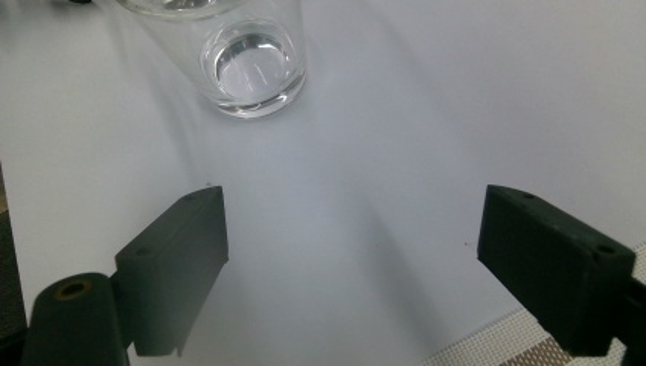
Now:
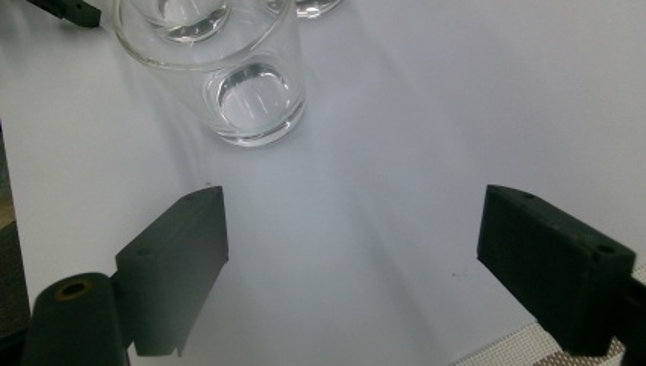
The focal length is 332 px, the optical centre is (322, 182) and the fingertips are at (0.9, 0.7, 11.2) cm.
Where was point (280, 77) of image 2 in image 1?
[281, 48]
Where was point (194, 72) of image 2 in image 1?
[187, 21]
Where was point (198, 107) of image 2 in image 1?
[194, 70]
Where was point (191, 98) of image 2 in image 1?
[185, 60]
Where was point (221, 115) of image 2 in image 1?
[219, 87]
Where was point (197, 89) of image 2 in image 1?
[193, 52]
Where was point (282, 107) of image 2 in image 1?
[282, 78]
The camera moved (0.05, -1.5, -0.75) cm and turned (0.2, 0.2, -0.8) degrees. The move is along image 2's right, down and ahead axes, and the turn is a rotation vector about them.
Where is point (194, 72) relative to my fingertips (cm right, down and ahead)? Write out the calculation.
Match in image 1: (187, 21)
Lens distortion: small
Corrected for the turn = (187, 21) rotated by (-0.2, -0.2, 0.8) degrees = (188, 20)
Disparity in y = 20 - 72 = -52 px
Pixels from centre = 20 - 182 = -162 px
Depth = (focal length * move down - pixels from centre * move ahead) / disparity = (332 * (-1.5) - (-162) * (-0.75)) / (-52) = (-498 - 121.5) / (-52) = -619.5 / (-52) = 11.9 cm
Right of the camera = (x - centre x) * depth / focal length = (194 - 322) * 11.9 / 332 = -4.6 cm
Down from the camera = (y - centre y) * depth / focal length = (72 - 182) * 11.9 / 332 = -3.9 cm
From the fingertips = (right, down, depth) - fingertips = (-4.6, -3.9, 11.9) - (0.9, 0.7, 11.2) = (-5.5, -4.6, 0.7) cm
Is that point where the fingertips would close? no
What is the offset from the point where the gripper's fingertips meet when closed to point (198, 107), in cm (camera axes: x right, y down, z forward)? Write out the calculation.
Match in image 1: (194, 70)
Lens distortion: small
Corrected for the turn = (194, 70) rotated by (-0.2, -0.2, 0.8) degrees = (194, 69)
Disparity in y = 69 - 107 = -38 px
Pixels from centre = 69 - 182 = -113 px
Depth = (focal length * move down - pixels from centre * move ahead) / disparity = (332 * (-1.5) - (-113) * (-0.75)) / (-38) = (-498 - 84.75) / (-38) = -582.75 / (-38) = 15.3 cm
Right of the camera = (x - centre x) * depth / focal length = (198 - 322) * 15.3 / 332 = -5.7 cm
Down from the camera = (y - centre y) * depth / focal length = (107 - 182) * 15.3 / 332 = -3.5 cm
From the fingertips = (right, down, depth) - fingertips = (-5.7, -3.5, 15.3) - (0.9, 0.7, 11.2) = (-6.6, -4.2, 4.1) cm
Is that point where the fingertips would close? no
